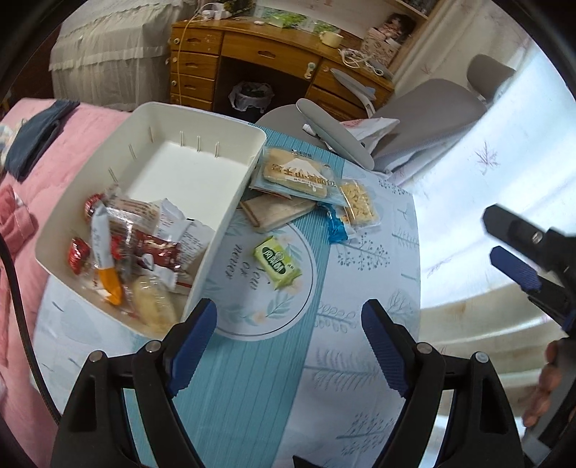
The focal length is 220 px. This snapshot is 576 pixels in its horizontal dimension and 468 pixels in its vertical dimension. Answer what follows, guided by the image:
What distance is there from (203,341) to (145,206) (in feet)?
0.784

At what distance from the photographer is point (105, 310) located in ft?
0.520

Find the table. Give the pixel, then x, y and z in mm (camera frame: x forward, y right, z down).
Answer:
[360, 396], at (273, 115, 239)

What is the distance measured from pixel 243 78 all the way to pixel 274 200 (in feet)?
4.446

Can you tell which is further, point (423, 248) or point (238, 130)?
point (423, 248)

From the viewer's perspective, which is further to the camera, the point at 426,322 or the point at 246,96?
the point at 246,96

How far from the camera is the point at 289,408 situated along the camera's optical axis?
0.243m

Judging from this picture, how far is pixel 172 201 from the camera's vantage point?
31.2 cm

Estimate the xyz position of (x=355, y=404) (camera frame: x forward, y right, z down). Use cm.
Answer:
(26.6, 10.8, 25.0)

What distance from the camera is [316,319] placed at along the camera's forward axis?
306 millimetres

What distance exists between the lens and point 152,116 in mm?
294

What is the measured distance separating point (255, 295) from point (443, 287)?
1.099 ft

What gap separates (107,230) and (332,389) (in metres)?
0.370

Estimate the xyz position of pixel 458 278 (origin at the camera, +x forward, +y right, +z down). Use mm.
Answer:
(300, 303, 61)

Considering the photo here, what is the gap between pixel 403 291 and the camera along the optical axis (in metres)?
0.372

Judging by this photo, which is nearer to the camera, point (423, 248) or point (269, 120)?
point (423, 248)

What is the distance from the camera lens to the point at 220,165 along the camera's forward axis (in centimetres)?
36.0

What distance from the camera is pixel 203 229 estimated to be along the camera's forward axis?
25.8 cm
